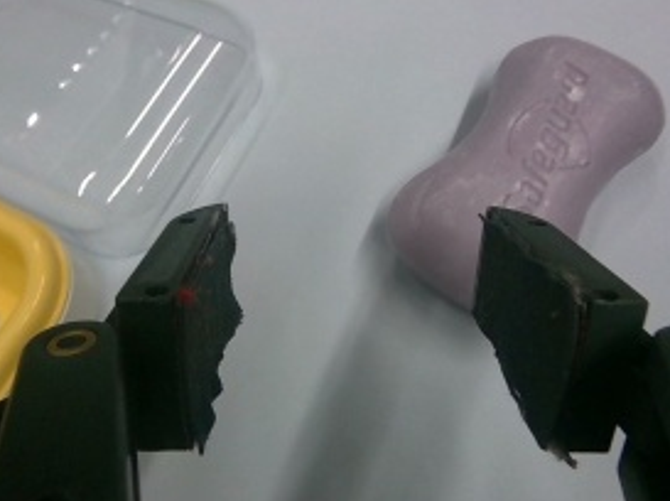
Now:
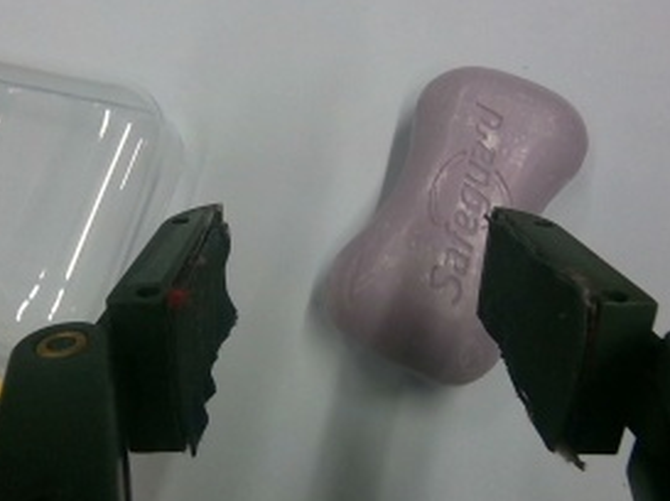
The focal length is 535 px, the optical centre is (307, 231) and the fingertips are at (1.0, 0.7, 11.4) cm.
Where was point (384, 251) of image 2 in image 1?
[459, 175]
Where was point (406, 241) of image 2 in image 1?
[482, 169]
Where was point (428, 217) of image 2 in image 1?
[506, 150]
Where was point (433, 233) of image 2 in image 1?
[510, 165]
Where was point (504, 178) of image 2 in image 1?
[584, 127]
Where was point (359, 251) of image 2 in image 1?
[433, 175]
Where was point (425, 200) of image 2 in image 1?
[505, 135]
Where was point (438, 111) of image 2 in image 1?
[524, 65]
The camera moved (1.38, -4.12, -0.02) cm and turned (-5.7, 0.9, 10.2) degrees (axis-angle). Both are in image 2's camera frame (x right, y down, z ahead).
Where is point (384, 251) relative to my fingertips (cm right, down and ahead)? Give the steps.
Same point in image 1: (459, 175)
Lens distortion: small
With the camera's turn undone = (459, 175) rotated by (5.7, -0.9, -10.2) degrees = (435, 95)
Shift in y = 95 − 251 = -156 px
Pixels from centre = 95 − 231 = -136 px
Depth = (focal length × move down − pixels from centre × move ahead) ÷ shift = (535 × (-4.12) − (-136) × (-0.02)) ÷ (-156) = (-2204.2 − 2.72) ÷ (-156) = -2206.92 ÷ (-156) = 14.1 cm
Right of the camera = (x − centre x) × depth ÷ focal length = (384 − 307) × 14.1 ÷ 535 = 2.0 cm
Down from the camera = (y − centre y) × depth ÷ focal length = (251 − 231) × 14.1 ÷ 535 = 0.5 cm
From the fingertips = (right, down, depth) − fingertips = (2.0, 0.5, 14.1) − (1.0, 0.7, 11.4) = (1.0, -0.2, 2.7) cm
Would the fingertips close on that exact spot? no
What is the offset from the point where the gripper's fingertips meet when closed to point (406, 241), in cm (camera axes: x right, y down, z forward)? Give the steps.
Same point in image 1: (482, 169)
Lens distortion: small
With the camera's turn undone = (482, 169) rotated by (5.7, -0.9, -10.2) degrees = (457, 85)
Shift in y = 85 − 241 = -156 px
Pixels from centre = 85 − 231 = -146 px
Depth = (focal length × move down − pixels from centre × move ahead) ÷ shift = (535 × (-4.12) − (-146) × (-0.02)) ÷ (-156) = (-2204.2 − 2.92) ÷ (-156) = -2207.12 ÷ (-156) = 14.1 cm
Right of the camera = (x − centre x) × depth ÷ focal length = (406 − 307) × 14.1 ÷ 535 = 2.6 cm
Down from the camera = (y − centre y) × depth ÷ focal length = (241 − 231) × 14.1 ÷ 535 = 0.3 cm
From the fingertips = (right, down, depth) − fingertips = (2.6, 0.3, 14.1) − (1.0, 0.7, 11.4) = (1.6, -0.4, 2.7) cm
Would the fingertips close on that exact spot? no
